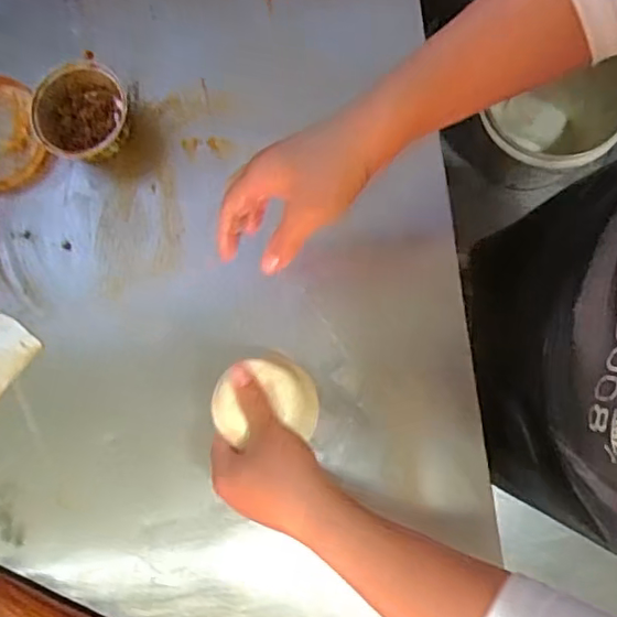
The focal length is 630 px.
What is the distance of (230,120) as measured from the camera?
1.757 ft

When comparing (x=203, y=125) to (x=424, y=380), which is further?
(x=424, y=380)

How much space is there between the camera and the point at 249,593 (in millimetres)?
502

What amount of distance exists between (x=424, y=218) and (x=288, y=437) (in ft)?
1.060

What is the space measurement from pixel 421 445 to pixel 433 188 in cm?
28.4

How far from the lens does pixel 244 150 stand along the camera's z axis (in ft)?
1.794

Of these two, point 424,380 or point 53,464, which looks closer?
point 53,464

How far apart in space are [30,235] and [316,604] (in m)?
0.392

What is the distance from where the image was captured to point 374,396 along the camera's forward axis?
2.397ft

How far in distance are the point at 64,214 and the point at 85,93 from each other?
0.103 m

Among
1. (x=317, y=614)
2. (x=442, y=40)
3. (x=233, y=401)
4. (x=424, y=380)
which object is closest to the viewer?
(x=442, y=40)

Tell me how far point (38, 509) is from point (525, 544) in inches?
37.55

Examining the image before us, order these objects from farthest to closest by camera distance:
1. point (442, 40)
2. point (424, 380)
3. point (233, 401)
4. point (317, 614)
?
point (424, 380), point (317, 614), point (233, 401), point (442, 40)

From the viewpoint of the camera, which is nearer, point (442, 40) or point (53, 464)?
point (442, 40)

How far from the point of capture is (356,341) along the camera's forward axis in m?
0.726

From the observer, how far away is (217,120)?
53.9cm

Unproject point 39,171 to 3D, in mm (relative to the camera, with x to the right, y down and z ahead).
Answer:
(-231, -117, 538)

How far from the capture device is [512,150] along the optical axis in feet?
1.593

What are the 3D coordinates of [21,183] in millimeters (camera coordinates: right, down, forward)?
(-247, -107, 540)

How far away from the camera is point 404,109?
35.3 centimetres

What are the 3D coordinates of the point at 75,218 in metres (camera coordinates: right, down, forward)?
(-0.200, -0.077, 0.538)

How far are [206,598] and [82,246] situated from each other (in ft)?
1.009

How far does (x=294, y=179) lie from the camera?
369 millimetres
